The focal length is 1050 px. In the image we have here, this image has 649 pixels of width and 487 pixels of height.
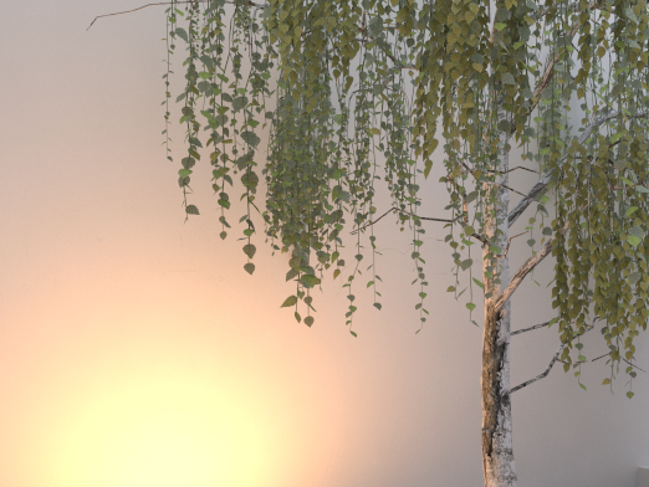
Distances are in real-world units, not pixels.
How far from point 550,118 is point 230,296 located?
4.40 ft

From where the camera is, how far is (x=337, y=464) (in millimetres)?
3549

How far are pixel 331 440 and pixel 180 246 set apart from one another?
29.3 inches

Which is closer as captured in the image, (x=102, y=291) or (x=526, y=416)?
(x=102, y=291)

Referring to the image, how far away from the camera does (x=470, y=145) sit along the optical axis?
2.19 meters

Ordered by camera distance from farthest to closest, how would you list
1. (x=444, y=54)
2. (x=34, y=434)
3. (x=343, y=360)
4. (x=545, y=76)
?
(x=343, y=360), (x=34, y=434), (x=545, y=76), (x=444, y=54)

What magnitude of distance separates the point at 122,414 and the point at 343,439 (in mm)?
636

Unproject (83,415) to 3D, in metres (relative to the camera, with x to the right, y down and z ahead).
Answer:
(-0.63, 0.49, 3.36)

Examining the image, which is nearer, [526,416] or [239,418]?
[239,418]

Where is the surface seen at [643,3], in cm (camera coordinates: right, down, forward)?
(63, -52, 221)

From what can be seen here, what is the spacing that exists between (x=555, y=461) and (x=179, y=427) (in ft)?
4.15

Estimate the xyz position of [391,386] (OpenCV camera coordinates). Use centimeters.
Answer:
(20, 47, 362)

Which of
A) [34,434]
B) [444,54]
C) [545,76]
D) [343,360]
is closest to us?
[444,54]

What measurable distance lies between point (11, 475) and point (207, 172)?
99 centimetres

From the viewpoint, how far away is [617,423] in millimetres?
3864

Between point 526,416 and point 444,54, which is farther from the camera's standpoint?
point 526,416

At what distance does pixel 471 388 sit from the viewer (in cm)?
370

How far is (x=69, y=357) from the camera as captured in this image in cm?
337

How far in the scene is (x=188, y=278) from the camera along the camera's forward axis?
11.4ft

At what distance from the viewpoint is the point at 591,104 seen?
393cm

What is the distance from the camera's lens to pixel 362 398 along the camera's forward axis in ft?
11.8

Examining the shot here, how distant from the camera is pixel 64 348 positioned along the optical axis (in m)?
3.36

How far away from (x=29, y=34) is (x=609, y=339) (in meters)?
1.94
